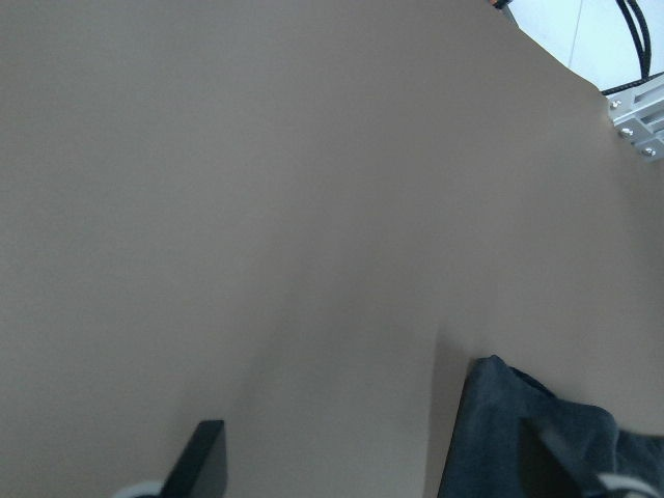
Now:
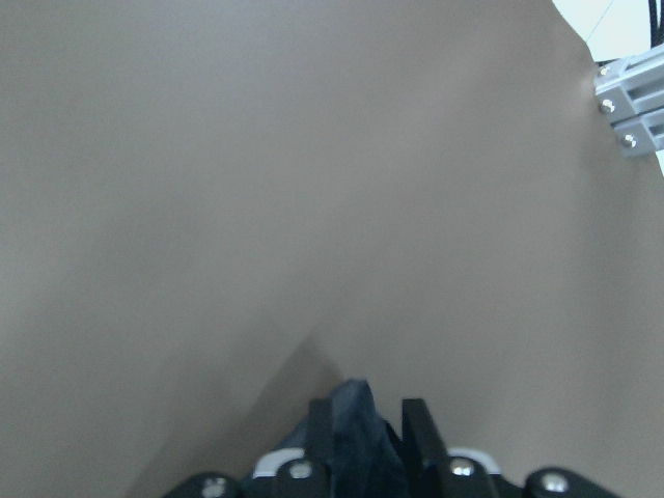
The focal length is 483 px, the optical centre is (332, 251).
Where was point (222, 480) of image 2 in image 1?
on the gripper
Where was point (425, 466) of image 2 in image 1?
on the gripper
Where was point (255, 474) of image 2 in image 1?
on the gripper
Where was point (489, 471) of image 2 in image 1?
on the gripper
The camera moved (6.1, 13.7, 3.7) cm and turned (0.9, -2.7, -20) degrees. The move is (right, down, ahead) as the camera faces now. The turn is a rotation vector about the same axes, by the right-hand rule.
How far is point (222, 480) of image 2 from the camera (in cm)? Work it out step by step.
Same point in image 1: it moves with the camera, so can't triangulate
Estimated depth ~ 11.1 cm
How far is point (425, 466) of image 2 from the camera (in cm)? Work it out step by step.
Same point in image 1: it moves with the camera, so can't triangulate
Estimated depth ~ 12.3 cm
